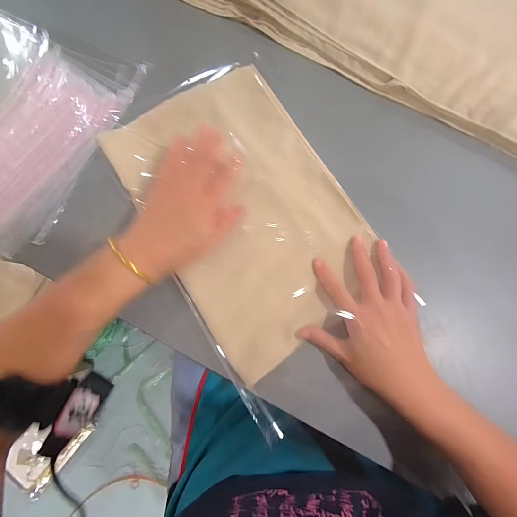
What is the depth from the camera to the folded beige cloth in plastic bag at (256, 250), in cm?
35.2
